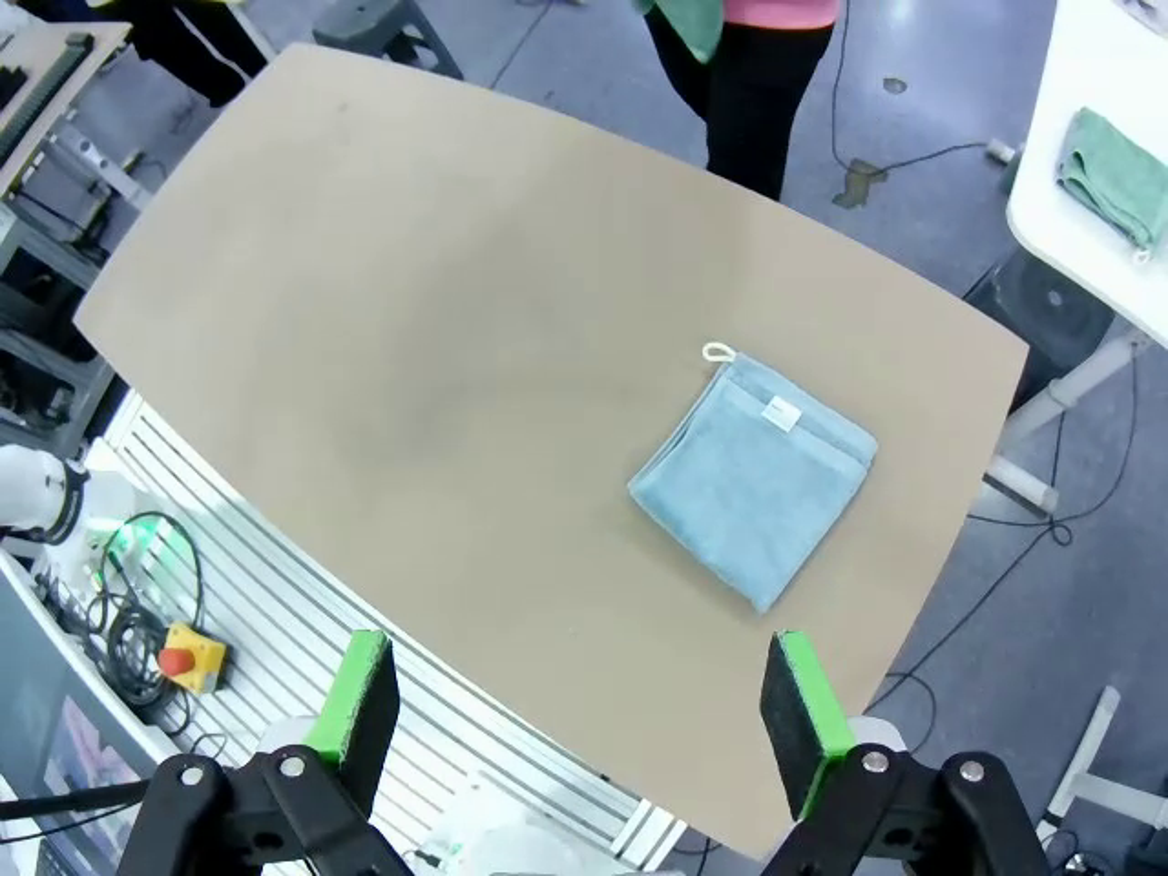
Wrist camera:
- Do you know how wide the blue-grey towel at pixel x=752, y=479 is? Use a full sentence.
- For the blue-grey towel at pixel x=752, y=479, the width is 16.7 centimeters.
